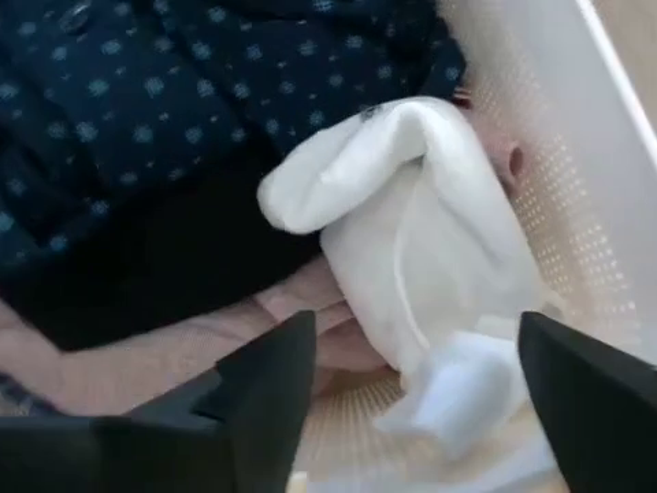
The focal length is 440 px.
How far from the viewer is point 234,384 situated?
2.71 inches

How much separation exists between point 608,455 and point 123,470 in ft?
0.224

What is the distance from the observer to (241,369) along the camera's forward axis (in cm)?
7.4

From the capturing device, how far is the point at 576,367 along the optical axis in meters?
0.073

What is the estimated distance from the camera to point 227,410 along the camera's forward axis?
6.2cm

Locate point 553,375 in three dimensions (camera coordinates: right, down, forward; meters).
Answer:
(0.044, 0.025, 0.082)

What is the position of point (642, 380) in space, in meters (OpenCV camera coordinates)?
(0.049, 0.021, 0.063)

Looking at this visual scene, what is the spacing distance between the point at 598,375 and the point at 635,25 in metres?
0.374

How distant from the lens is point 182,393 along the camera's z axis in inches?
2.66

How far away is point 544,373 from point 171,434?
71 millimetres

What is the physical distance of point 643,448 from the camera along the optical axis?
0.188ft

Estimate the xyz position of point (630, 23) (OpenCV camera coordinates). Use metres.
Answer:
(0.236, -0.174, 0.321)

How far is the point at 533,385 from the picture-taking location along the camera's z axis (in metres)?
0.091

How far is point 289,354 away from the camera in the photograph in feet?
0.276

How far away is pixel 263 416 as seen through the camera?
0.072 m
